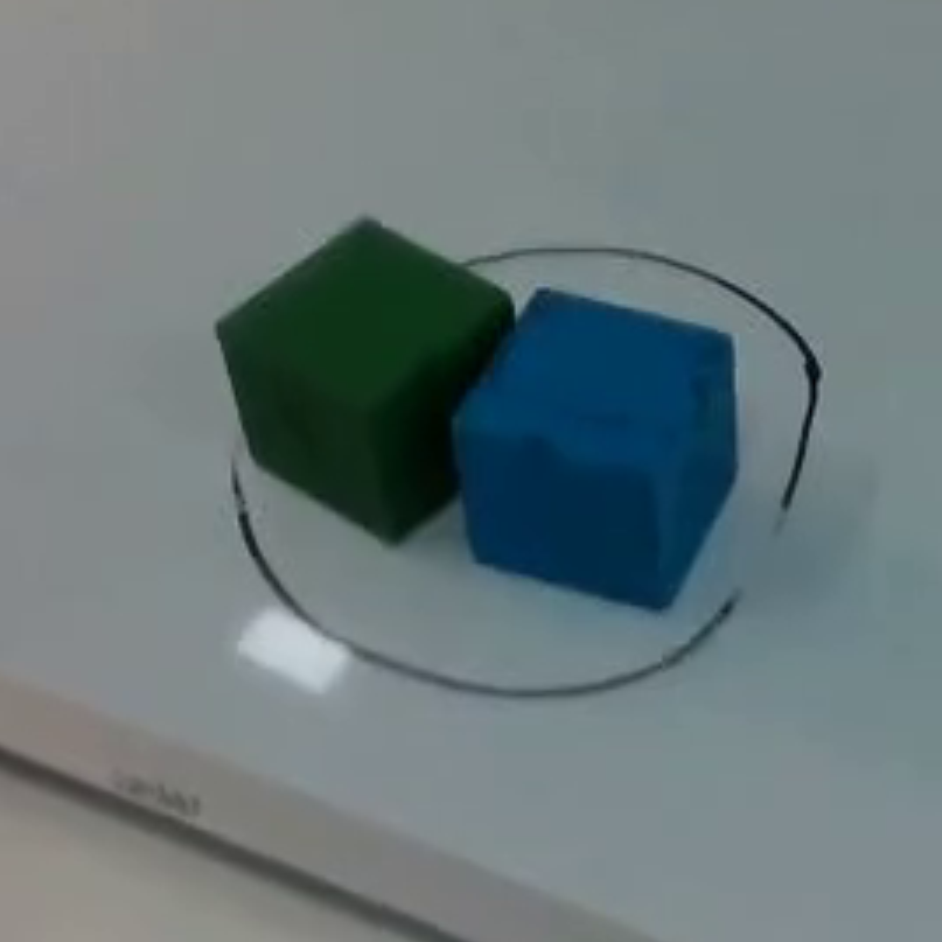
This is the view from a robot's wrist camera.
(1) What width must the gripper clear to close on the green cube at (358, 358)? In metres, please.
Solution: Close to 0.056 metres.
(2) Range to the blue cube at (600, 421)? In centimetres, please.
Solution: 46.8 centimetres, roughly.
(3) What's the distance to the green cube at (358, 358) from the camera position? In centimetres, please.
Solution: Close to 48.5 centimetres.
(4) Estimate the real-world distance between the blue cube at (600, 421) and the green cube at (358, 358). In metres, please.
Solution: The distance is about 0.061 metres.
